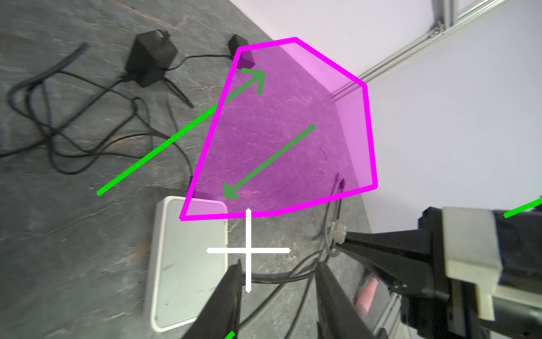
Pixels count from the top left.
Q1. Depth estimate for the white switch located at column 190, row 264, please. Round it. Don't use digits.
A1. eighteen centimetres

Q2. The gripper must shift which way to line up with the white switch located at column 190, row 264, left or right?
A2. left

